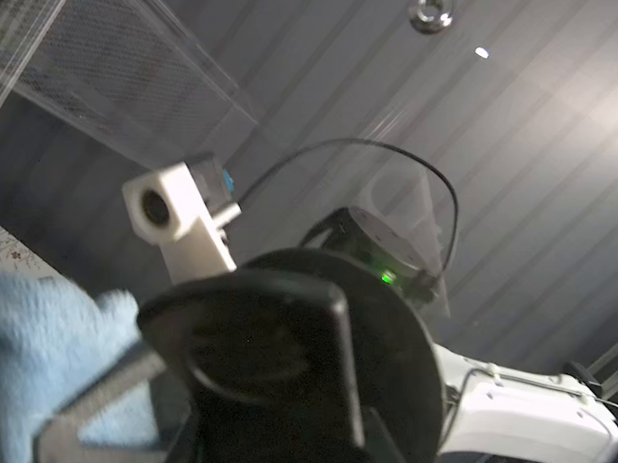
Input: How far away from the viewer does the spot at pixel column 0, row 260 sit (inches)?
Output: approximately 24.1 in
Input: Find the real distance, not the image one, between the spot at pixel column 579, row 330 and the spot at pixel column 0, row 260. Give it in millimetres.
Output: approximately 912 mm
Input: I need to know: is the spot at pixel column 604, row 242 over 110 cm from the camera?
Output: no
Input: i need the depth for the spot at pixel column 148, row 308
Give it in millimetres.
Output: approximately 72 mm
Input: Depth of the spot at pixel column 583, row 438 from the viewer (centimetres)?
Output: approximately 36.4 cm
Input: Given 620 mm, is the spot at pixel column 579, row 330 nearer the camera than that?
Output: no
